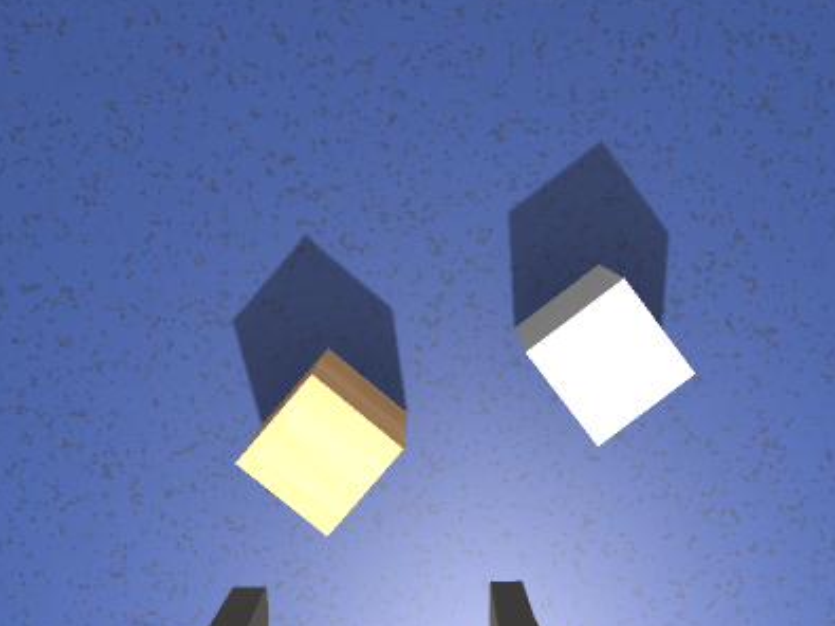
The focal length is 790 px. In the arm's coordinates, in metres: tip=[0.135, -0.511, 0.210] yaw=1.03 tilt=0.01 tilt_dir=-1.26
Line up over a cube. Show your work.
Cube: pixel (326, 443)
Going straight down, the gripper lands at: (406, 405)
Gap right in the image ≈ -0.024 m
Gap up in the image ≈ -0.001 m
Image right, in the arm's axes = (cos(yaw), sin(yaw)) = (cos(1.03), sin(1.03)) = (0.515, 0.857)
Image up, in the arm's axes = (-sin(yaw), cos(yaw)) = (-0.857, 0.515)
Move = gap right × image right + gap up × image up = -0.024 × (0.515, 0.857) + (-0.001) × (-0.857, 0.515) = (-0.012, -0.021) m
Target = tip + move = (0.135, -0.511) + (-0.012, -0.021) = (0.123, -0.532) m
Distance to move = √((-0.012)² + (-0.021)²) = 0.024 m
Lined up before moving (within 0.02 m)? 0.024 ≥ 0.02, so no
